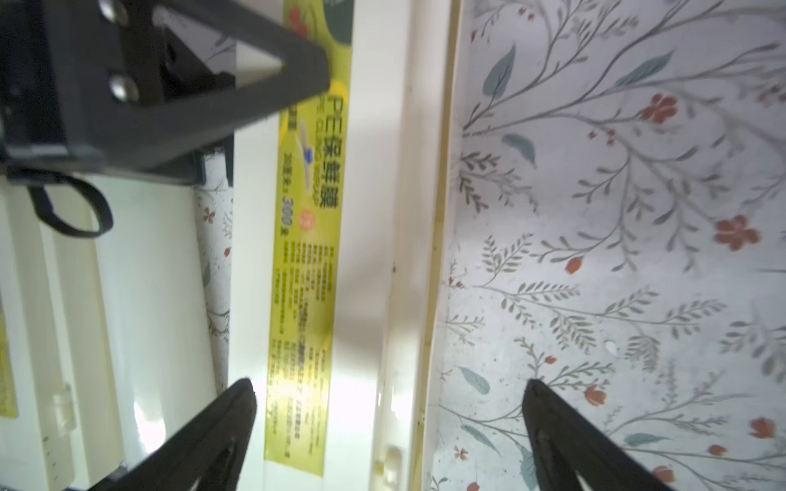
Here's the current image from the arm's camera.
Measured along the approach axis, the fingertips are short of the yellow-green label at pixel (312, 137) by 0.061 metres.
The TCP must translate sideways to align with the yellow-green label at pixel (312, 137), by 0.034 metres to the left.
